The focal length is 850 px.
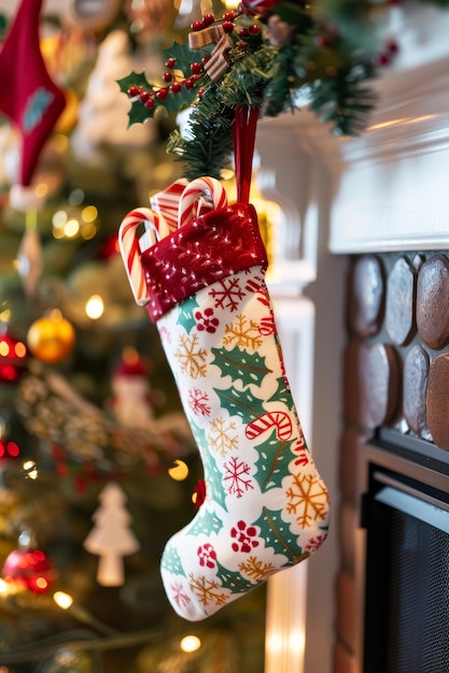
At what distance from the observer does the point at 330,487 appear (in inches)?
57.7

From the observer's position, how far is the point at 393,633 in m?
1.33

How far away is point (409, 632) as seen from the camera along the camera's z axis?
1.27 metres

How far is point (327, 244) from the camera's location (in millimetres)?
1391

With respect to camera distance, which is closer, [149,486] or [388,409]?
[388,409]

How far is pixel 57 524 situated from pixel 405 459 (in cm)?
121

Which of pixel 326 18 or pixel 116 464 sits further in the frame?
pixel 116 464

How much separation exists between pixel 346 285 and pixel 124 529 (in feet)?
3.02

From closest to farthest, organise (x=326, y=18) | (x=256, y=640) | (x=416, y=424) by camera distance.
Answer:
1. (x=326, y=18)
2. (x=416, y=424)
3. (x=256, y=640)

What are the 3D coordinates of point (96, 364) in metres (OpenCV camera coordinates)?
(-0.34, 0.08, 2.26)

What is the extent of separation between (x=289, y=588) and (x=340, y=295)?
0.53 meters

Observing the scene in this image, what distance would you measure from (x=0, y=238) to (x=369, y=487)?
1.24m

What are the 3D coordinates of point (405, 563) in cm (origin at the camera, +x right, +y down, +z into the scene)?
(27, 35, 128)

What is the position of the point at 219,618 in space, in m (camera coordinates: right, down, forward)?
(-0.01, 0.67, 2.02)

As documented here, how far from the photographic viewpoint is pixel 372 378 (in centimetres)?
132

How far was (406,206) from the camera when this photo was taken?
1113 millimetres

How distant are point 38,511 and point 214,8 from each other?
4.22 ft

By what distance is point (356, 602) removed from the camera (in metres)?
1.38

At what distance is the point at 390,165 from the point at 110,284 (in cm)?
97

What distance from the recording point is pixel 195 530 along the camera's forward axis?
109cm

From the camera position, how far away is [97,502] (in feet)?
7.12

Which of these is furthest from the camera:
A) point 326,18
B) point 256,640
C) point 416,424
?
point 256,640

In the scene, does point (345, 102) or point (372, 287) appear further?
point (372, 287)
